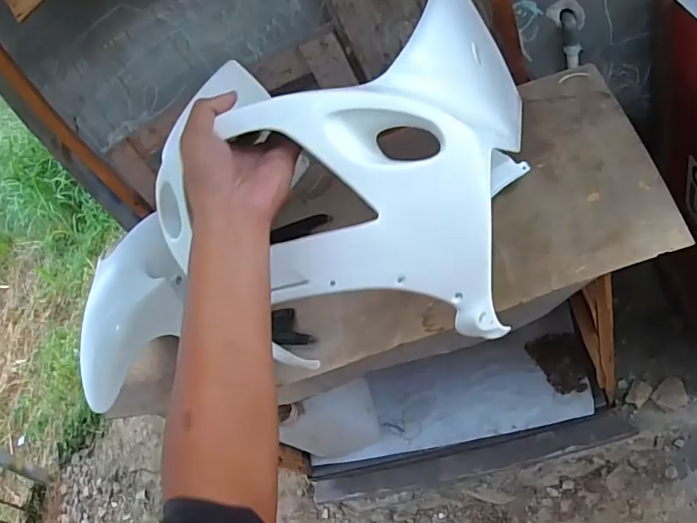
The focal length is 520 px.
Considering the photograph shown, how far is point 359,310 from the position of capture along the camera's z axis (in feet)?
2.925

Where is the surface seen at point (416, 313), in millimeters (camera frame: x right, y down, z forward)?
(110, 84, 833)

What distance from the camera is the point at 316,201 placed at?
41.08 inches

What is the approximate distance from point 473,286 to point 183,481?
1.194ft

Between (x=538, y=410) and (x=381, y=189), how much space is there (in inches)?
43.71

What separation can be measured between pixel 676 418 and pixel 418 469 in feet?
2.686

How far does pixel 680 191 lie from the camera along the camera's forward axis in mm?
1104

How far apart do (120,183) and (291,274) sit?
86.4cm

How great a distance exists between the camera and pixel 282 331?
3.219 ft

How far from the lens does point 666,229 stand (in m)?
0.661

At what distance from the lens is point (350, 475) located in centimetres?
165.0

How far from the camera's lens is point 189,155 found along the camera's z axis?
43.8 centimetres

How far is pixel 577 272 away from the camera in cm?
69.5

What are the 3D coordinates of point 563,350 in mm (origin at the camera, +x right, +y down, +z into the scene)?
(606, 257, 1373)

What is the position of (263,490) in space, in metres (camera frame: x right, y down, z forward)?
(-0.084, 0.190, 0.415)

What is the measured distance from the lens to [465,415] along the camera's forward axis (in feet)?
4.752
